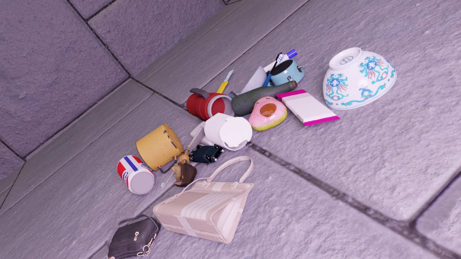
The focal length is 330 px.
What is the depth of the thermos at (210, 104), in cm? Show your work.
Edges: (186, 102), (234, 112)
Actual span across the line of sight ≈ 14.1 cm
Span in pixels = sqrt((234 - 186)^2 + (112 - 102)^2) = 49 px
Depth = focal length * actual span / span in pixels = 330 * 14.1 / 49 = 95.0 cm
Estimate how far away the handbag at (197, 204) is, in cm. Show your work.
Edges: (158, 220), (252, 160)
Actual span across the line of sight ≈ 21.7 cm
Span in pixels = sqrt((252 - 158)^2 + (220 - 160)^2) = 112 px
Depth = focal length * actual span / span in pixels = 330 * 21.7 / 112 = 63.9 cm
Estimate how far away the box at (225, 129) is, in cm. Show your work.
Edges: (204, 131), (252, 131)
Actual span across the line of sight ≈ 11.1 cm
Span in pixels = 252 - 204 = 48 px
Depth = focal length * actual span / span in pixels = 330 * 11.1 / 48 = 76.3 cm
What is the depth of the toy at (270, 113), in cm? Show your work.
Edges: (250, 114), (287, 114)
Actual span across the line of sight ≈ 8.5 cm
Span in pixels = 287 - 250 = 37 px
Depth = focal length * actual span / span in pixels = 330 * 8.5 / 37 = 75.8 cm
